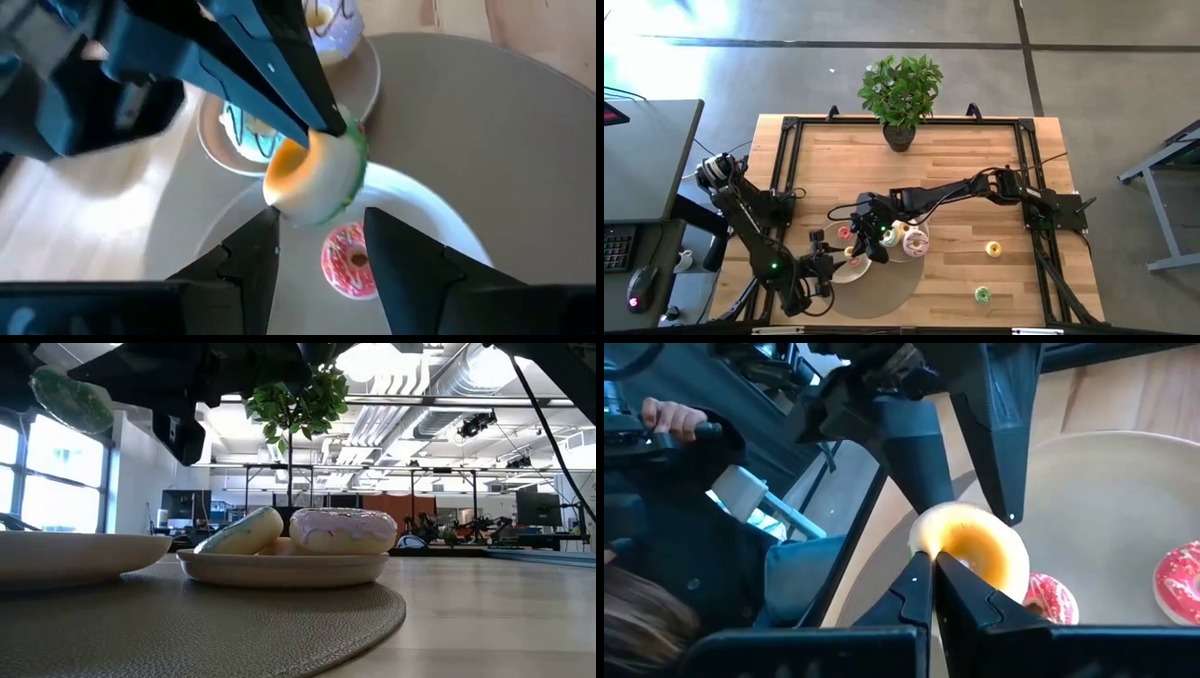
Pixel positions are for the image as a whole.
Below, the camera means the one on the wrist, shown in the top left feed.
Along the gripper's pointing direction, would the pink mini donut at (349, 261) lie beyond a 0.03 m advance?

Yes.

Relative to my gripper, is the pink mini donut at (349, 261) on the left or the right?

Right.

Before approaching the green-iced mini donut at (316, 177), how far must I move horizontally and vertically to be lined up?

Left by 0.005 m and up by 0.020 m.

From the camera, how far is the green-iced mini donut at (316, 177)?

0.098 m.

